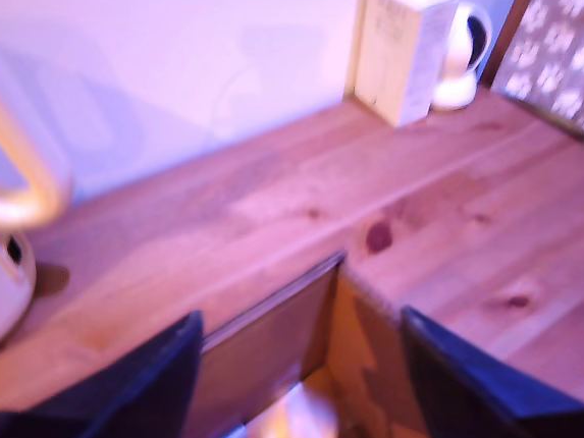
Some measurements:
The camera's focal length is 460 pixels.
The depth of the surface at (375,164) is 0.540 metres.
The surface at (50,402) and the footbag at (295,432) differ in depth, and the closer of them is the surface at (50,402).
The distance between the lens and the surface at (429,269) is 0.440 metres.
Between the surface at (111,254) and the surface at (542,42), the more distant from the lens is the surface at (542,42).
distance from the surface at (111,254) to the footbag at (295,432) is roughly 0.258 metres
The surface at (261,120) appears at a camera distance of 0.566 metres.
The segment joining the surface at (542,42) and the surface at (375,164) has a length of 0.270 metres.
